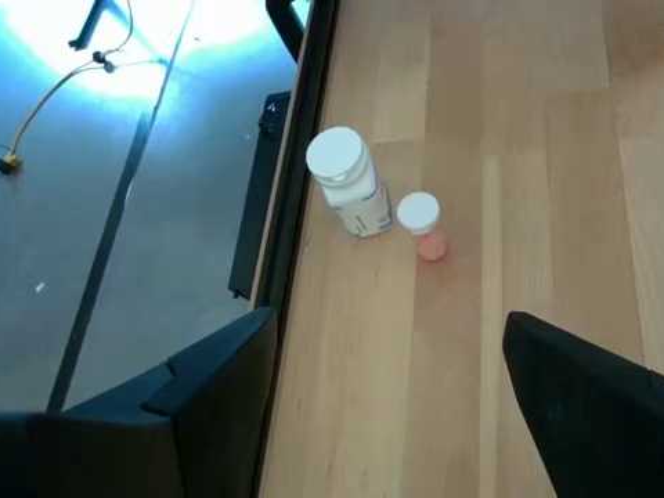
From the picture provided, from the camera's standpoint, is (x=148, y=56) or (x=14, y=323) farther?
(x=148, y=56)

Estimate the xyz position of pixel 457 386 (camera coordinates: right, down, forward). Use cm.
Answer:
(8.2, 9.0, 28.8)

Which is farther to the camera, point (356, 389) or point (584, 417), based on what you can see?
point (356, 389)

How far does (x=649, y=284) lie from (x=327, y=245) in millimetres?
226

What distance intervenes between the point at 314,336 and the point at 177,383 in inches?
10.79

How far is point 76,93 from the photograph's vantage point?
7.205 ft

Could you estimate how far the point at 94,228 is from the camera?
1760 millimetres

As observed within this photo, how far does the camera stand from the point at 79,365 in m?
1.51

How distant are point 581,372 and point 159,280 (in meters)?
1.58

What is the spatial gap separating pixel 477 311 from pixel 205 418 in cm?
26.3

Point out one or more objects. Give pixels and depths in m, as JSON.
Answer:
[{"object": "table", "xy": [388, 401], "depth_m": 0.300}, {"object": "large white bottle", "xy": [347, 183], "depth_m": 0.293}]

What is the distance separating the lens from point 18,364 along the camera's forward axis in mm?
1620

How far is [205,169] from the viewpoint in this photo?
1660mm

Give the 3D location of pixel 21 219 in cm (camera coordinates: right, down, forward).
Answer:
(-132.7, -12.6, 195.8)

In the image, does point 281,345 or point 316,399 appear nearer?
point 316,399

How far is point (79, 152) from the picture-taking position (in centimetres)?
199.9

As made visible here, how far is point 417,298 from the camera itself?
322 mm

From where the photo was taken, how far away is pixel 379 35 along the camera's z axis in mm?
439
